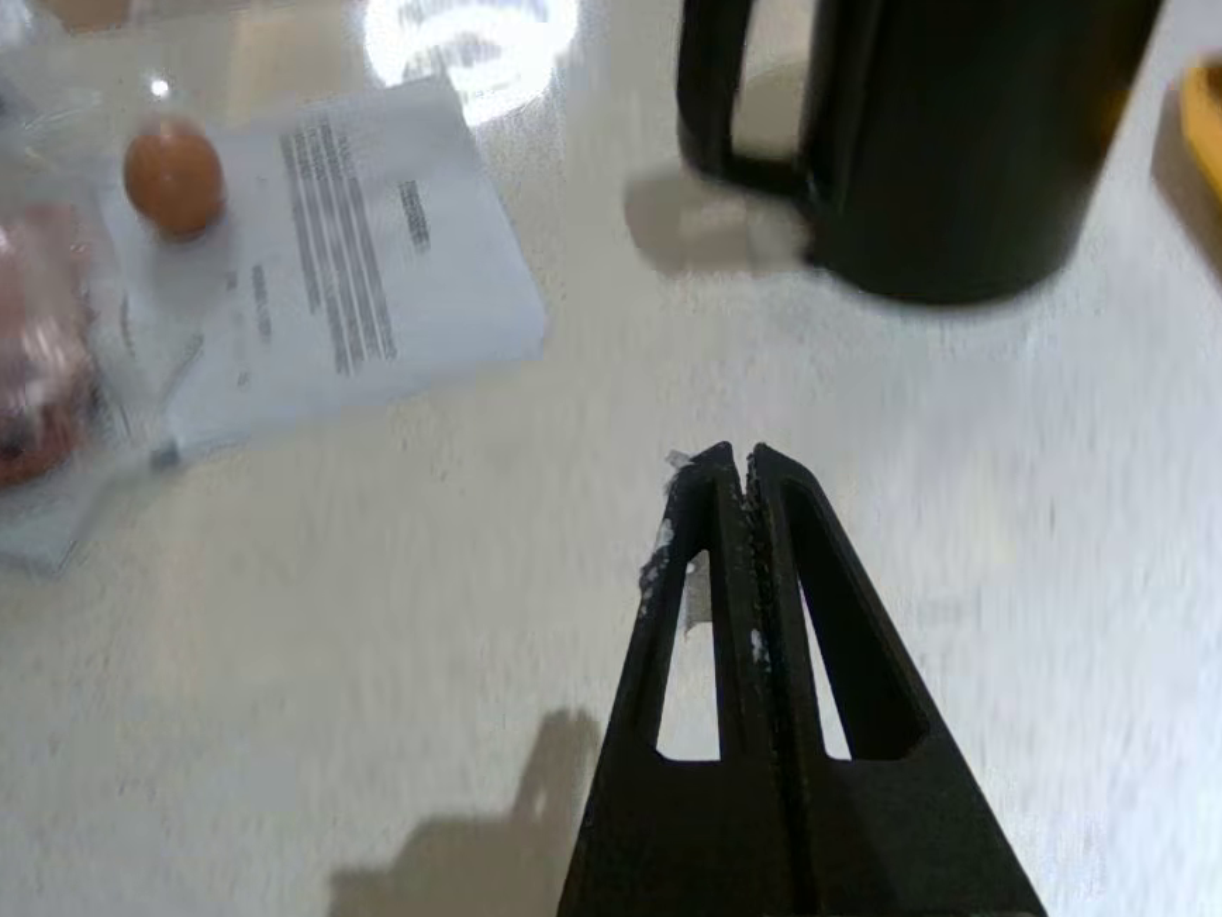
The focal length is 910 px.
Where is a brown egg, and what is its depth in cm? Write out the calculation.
Position in the image: (171, 157)
Edge pixels: (139, 212), (212, 146)
Apparent span = √((212 − 139)² + (212 − 146)²) = 98 px
Real span ≈ 4.8 cm
Distance from the camera = focal length × real span ÷ apparent span = 910 × 4.8 ÷ 98 = 44.6 cm
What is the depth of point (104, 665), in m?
0.35
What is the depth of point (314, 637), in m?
0.35
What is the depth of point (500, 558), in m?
0.36
